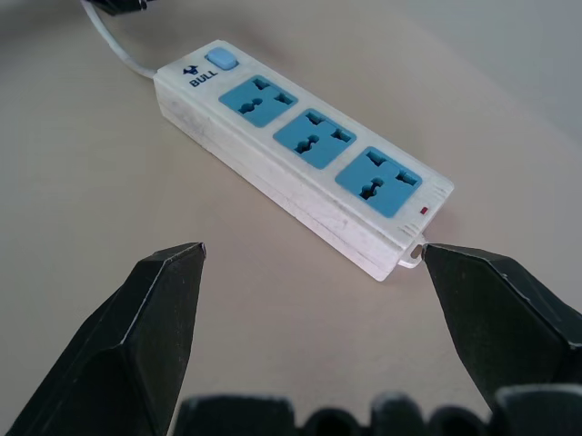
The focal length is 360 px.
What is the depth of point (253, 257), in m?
0.205
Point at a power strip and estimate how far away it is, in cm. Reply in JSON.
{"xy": [346, 182], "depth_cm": 18.9}
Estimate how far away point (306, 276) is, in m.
0.202
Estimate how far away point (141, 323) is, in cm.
6.2
